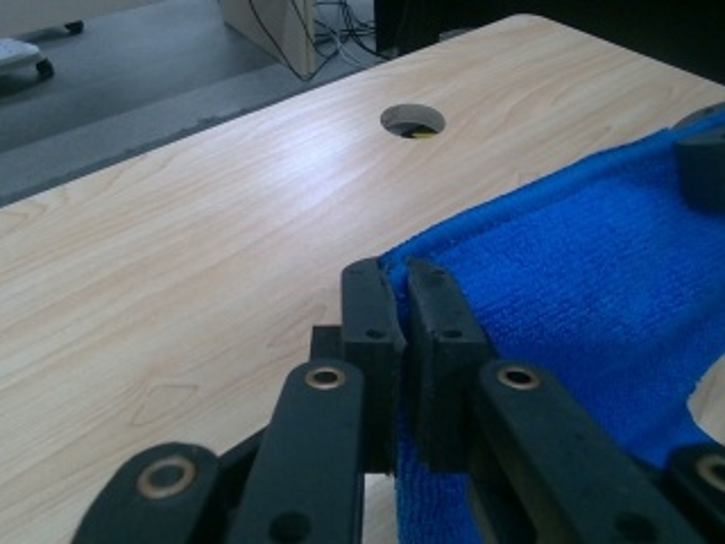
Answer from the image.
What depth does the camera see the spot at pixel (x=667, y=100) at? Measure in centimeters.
Approximately 41.0cm
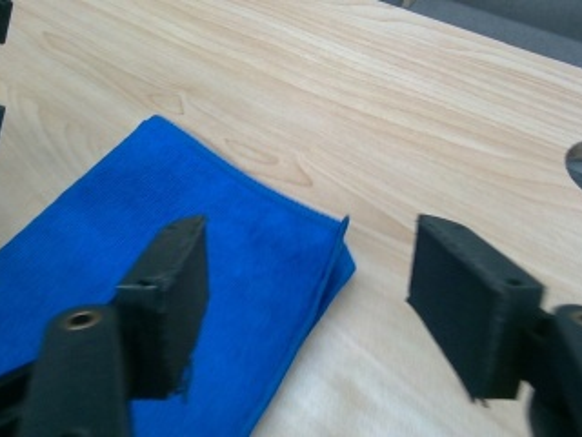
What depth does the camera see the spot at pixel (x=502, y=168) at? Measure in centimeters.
Approximately 22.8cm
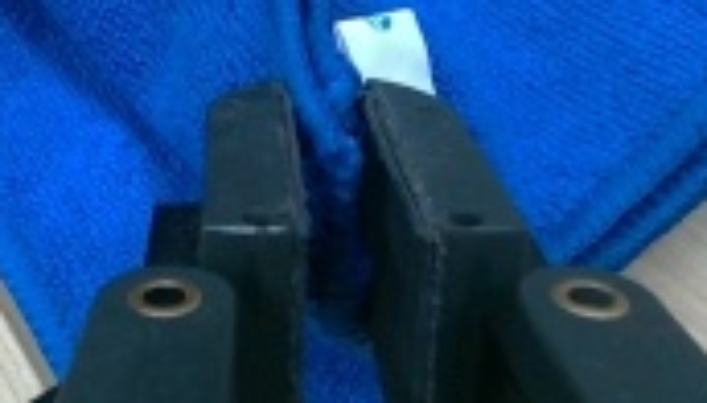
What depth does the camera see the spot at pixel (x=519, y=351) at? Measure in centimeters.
Approximately 7.0cm
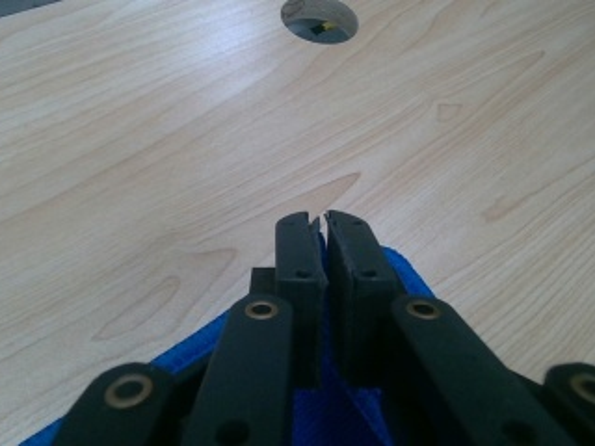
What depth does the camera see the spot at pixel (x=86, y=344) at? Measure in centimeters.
Approximately 13.9cm
